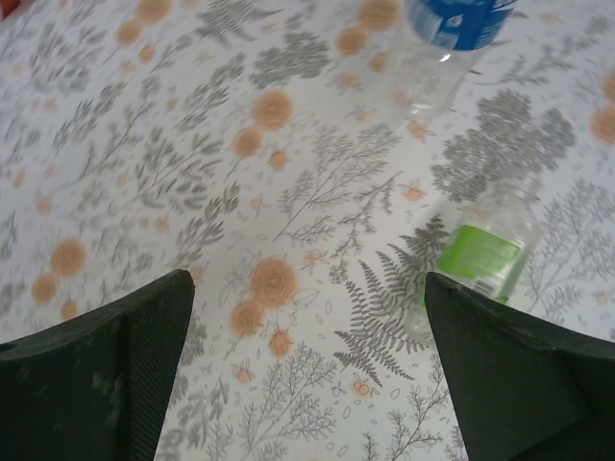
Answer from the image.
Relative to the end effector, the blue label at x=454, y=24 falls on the right.
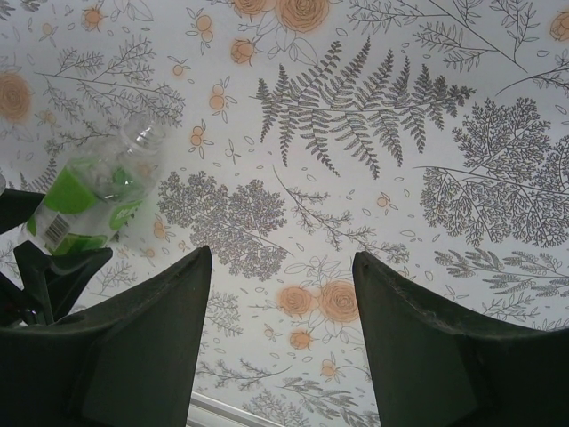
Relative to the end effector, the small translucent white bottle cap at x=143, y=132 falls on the left.
